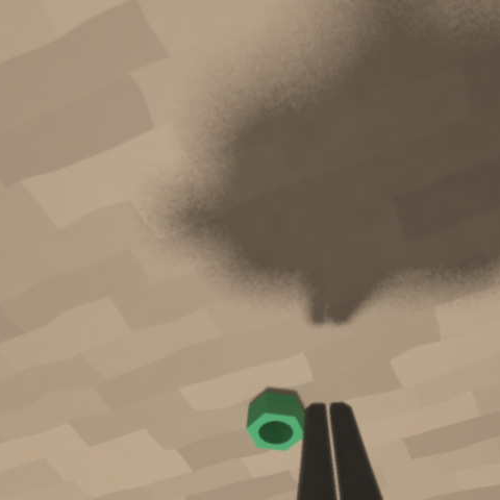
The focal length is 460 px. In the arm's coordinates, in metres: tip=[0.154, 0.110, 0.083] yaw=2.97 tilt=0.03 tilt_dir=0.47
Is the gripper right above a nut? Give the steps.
Nut: at (275, 429)
Spot straight below the gripper: (321, 337)
Offset right in the picture ~ -0.018 m
Offset up in the picture ~ -0.043 m
Picture right, in the arm's axes = (cos(yaw), sin(yaw)) = (cos(2.97), sin(2.97)) = (-0.985, 0.171)
Picture up, in the arm's axes = (-sin(yaw), cos(yaw)) = (-0.171, -0.985)
Move = offset right * picture right + offset up * picture up = -0.018 * (-0.985, 0.171) + (-0.043) * (-0.171, -0.985) = (0.025, 0.039) m
Goal = tip + move = (0.154, 0.110) + (0.025, 0.039) = (0.179, 0.149) m
Length of the move = sqrt(0.025**2 + 0.039**2) = 0.046 m
Lined up (within 0.02 m)? 0.046 >= 0.02, so no
